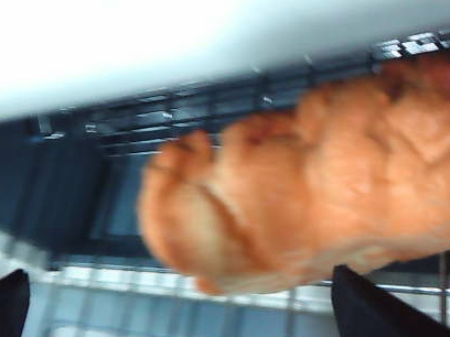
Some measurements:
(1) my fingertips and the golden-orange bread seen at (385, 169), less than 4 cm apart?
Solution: no
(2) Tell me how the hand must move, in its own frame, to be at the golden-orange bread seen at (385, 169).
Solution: right by 5.1 cm, up by 2.6 cm and forward by 1.3 cm
